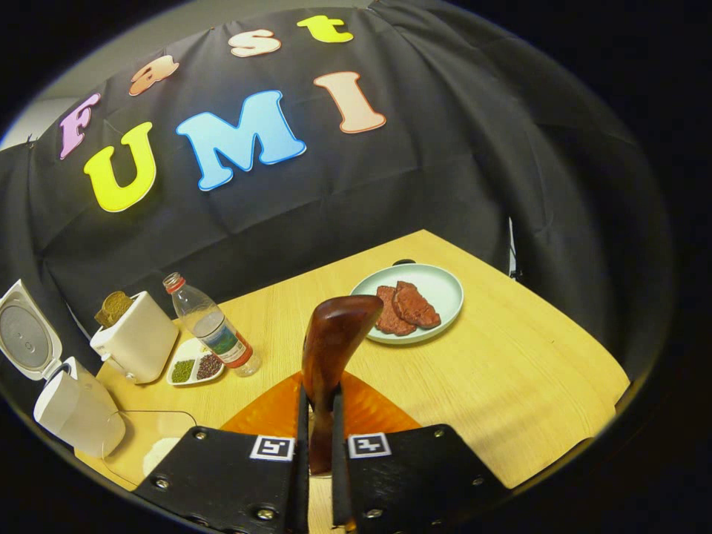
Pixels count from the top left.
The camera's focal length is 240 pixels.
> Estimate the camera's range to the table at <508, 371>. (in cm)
22.7 centimeters from the camera.
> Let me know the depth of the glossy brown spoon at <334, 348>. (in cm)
Looks like 9.0 centimeters.
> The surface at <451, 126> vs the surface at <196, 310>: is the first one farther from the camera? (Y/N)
Y.
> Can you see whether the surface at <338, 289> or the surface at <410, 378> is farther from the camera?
The surface at <338, 289> is farther.
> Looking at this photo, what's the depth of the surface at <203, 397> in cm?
29.8 centimeters, roughly.
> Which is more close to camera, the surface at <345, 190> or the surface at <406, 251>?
The surface at <406, 251> is closer.
